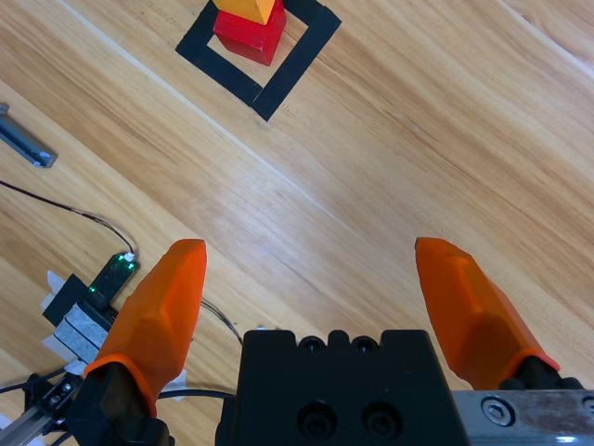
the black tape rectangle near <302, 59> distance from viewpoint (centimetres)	31
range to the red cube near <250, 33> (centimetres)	27
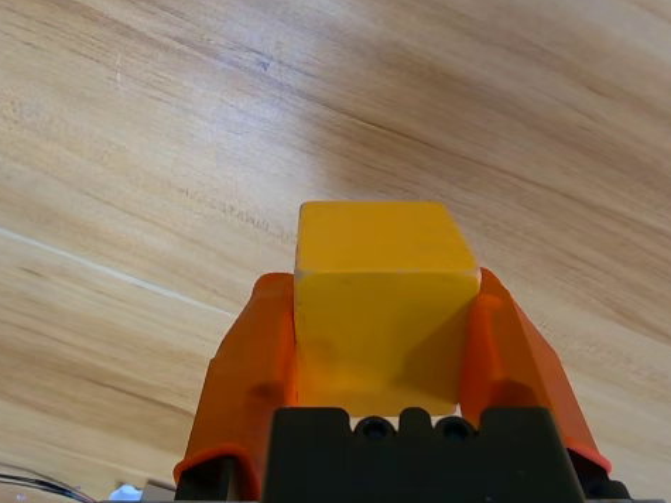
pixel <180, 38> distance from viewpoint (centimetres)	18
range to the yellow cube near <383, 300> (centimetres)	12
